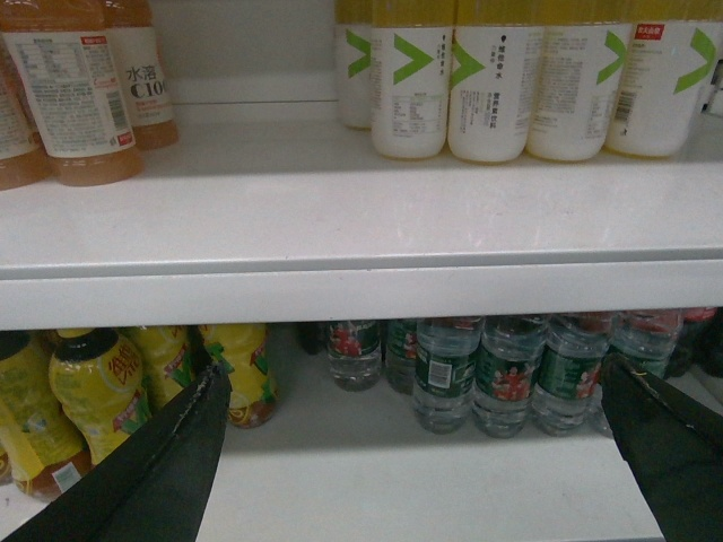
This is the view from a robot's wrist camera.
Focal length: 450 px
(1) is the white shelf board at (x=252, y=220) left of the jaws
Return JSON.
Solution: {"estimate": true}
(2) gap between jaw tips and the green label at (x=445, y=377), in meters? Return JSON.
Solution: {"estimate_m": 0.368}
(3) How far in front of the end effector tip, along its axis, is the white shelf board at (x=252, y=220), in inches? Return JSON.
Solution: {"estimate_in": 7.6}
